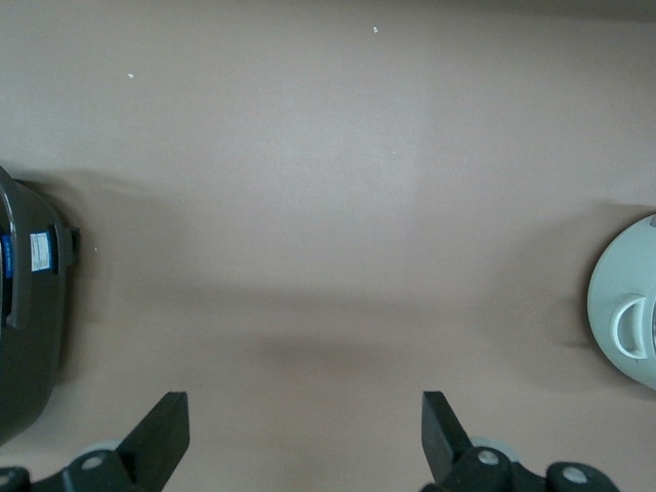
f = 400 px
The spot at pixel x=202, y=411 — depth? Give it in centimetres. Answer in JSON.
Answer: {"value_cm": 58.1}
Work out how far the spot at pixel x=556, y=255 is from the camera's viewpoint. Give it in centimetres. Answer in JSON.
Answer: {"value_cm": 55.7}
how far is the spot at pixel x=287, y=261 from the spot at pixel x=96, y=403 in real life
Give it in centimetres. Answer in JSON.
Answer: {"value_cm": 35.4}
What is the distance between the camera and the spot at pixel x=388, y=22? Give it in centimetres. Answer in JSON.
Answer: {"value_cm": 53.1}
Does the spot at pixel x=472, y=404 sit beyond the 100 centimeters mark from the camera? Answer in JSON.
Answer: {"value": false}
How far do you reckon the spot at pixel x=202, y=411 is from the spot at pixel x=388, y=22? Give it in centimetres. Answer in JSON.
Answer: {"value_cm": 60.9}
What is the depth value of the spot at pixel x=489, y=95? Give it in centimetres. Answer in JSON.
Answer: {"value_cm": 53.9}
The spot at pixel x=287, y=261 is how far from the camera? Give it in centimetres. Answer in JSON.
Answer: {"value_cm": 56.1}
